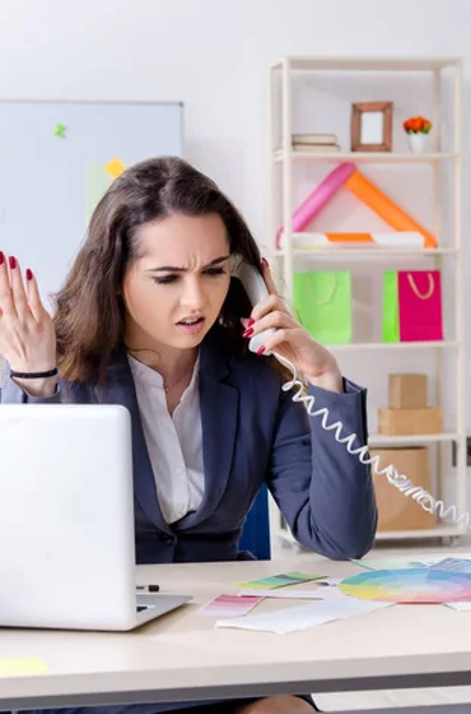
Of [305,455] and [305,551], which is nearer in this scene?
[305,455]

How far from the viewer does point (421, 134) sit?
4823mm

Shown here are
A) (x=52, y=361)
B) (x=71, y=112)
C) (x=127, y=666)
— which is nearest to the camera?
(x=127, y=666)

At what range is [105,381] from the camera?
6.39 feet

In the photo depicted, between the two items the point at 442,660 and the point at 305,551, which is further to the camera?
the point at 305,551

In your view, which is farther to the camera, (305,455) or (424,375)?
(424,375)

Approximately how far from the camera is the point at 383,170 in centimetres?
499

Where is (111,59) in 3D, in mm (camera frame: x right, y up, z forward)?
(-474, 1131, 4718)

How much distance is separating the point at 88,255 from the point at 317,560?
62 cm

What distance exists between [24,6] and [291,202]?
1238 millimetres

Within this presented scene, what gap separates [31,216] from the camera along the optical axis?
14.7ft

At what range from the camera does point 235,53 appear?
4.83 meters

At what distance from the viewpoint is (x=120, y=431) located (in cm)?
130

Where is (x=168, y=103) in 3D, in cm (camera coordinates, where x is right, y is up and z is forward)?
(-25, 94, 458)

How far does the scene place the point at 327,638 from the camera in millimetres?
1280

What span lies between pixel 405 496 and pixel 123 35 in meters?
2.06

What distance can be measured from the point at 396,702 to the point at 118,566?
206 centimetres

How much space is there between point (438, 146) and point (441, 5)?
22.1 inches

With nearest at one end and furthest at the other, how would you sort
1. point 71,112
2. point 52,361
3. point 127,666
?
point 127,666 < point 52,361 < point 71,112

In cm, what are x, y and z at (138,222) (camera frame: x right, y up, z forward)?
(-16, 22, 198)

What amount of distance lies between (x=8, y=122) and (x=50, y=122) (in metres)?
0.15

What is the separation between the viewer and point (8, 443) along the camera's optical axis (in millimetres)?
1317

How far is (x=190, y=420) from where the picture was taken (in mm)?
1999
